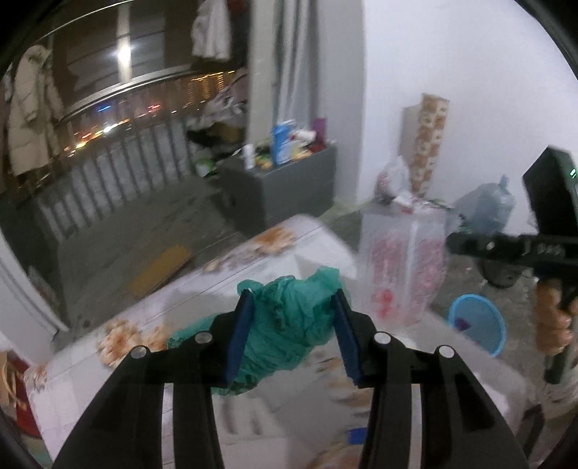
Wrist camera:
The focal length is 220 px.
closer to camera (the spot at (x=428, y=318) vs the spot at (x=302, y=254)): The spot at (x=428, y=318).
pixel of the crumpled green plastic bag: (x=289, y=320)
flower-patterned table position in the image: (x=151, y=339)
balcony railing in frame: Yes.
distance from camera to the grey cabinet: 98.9 centimeters.
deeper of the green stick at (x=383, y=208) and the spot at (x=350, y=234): No green stick visible.
